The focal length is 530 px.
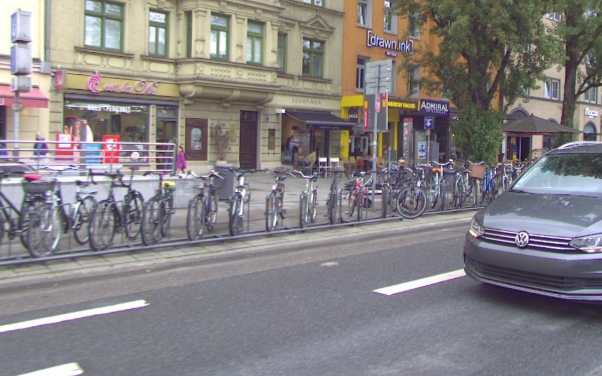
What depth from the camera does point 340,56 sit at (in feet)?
86.2

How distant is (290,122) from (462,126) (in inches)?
427

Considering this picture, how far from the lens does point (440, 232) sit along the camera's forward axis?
9998 mm

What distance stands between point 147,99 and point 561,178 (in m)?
16.6

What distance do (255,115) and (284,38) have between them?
3.77 meters

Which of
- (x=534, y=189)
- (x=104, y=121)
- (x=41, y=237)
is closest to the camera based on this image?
(x=534, y=189)

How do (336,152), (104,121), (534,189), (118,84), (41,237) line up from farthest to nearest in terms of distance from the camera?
(104,121)
(336,152)
(118,84)
(41,237)
(534,189)

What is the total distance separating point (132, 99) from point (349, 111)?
35.3 ft

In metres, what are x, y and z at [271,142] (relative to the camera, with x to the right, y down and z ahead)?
(-1.34, -2.00, 24.13)

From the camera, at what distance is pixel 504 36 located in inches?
703

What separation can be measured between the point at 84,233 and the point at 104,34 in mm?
13299

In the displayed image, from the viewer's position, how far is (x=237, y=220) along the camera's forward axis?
10231mm

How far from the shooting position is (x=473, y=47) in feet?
59.7

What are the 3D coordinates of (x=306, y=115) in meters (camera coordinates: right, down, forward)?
(0.28, -3.19, 23.87)

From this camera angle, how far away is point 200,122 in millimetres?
21788

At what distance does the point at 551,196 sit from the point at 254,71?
17574 mm

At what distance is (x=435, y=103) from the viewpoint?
94.5 feet

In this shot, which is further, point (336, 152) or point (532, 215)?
point (336, 152)

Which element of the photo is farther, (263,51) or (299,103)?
(299,103)

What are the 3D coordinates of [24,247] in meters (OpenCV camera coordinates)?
(-3.80, 0.77, 7.53)

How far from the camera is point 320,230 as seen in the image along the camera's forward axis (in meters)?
9.46

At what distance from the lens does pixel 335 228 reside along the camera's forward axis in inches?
382

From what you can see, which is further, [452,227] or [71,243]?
[452,227]
